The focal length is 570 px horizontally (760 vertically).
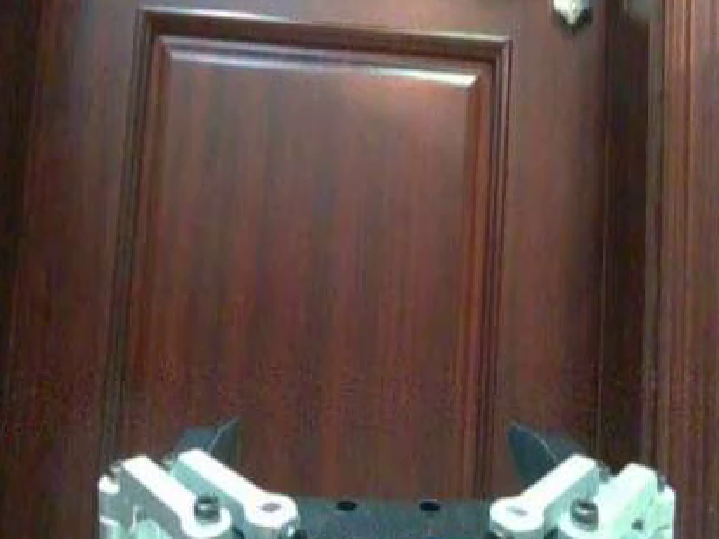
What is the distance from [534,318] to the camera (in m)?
0.635

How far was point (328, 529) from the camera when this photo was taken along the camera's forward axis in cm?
12.6

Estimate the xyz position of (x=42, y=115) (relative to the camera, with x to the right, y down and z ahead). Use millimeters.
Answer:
(-369, -135, 636)

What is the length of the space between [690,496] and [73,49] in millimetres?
741

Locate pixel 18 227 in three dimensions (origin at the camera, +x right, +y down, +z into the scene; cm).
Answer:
(-38.5, -3.5, 61.7)

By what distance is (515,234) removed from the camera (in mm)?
641

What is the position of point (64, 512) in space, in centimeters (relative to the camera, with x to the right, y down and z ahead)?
(-32.7, 20.2, 61.4)

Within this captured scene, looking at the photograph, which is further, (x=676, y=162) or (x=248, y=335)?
(x=248, y=335)

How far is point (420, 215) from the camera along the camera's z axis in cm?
64.2

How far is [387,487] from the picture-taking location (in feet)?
2.035

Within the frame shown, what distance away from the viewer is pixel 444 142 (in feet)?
2.124

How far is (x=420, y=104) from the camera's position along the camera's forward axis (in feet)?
2.134

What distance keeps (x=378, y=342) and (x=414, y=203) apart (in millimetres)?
126

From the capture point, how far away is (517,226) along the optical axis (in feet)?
2.104

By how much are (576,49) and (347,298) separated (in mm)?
348

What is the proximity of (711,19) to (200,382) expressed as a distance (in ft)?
1.959

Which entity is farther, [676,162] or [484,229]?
[484,229]

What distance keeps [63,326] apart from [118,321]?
0.206 ft

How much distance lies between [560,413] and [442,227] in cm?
20.3

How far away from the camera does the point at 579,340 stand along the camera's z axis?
63.2cm
